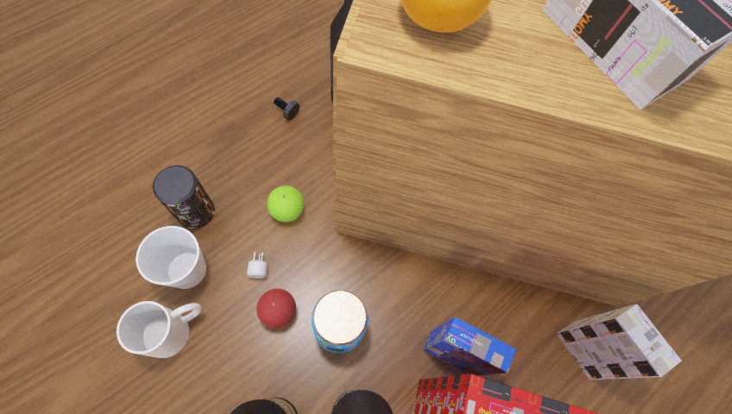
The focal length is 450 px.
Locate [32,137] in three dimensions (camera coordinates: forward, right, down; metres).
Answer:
(0.838, -0.620, -0.129)

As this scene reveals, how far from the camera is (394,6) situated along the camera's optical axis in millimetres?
415

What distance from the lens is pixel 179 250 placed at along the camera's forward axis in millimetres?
759

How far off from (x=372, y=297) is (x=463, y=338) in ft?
0.695

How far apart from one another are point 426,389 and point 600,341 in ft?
0.868

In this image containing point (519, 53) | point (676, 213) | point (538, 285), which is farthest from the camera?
point (538, 285)

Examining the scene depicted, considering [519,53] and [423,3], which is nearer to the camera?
[423,3]

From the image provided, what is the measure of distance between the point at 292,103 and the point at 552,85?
1.848 ft

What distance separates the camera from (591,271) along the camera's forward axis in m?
0.673

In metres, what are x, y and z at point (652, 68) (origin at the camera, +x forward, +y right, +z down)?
(0.361, 0.229, -0.111)

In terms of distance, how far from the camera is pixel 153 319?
728 mm

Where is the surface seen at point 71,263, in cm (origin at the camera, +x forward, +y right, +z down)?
(75.6, -49.5, 9.5)

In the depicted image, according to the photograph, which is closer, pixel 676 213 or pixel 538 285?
pixel 676 213

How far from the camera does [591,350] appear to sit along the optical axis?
2.271 feet

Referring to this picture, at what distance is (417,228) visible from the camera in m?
0.693

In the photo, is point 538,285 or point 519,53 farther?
point 538,285

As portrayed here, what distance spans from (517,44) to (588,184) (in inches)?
6.43

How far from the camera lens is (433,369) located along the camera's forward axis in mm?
731

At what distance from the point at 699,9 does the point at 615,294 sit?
1.714 ft

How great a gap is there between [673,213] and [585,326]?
267 mm

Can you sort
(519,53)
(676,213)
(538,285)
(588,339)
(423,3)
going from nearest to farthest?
1. (423,3)
2. (519,53)
3. (676,213)
4. (588,339)
5. (538,285)

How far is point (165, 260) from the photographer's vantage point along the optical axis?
746 mm

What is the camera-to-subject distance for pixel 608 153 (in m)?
0.410
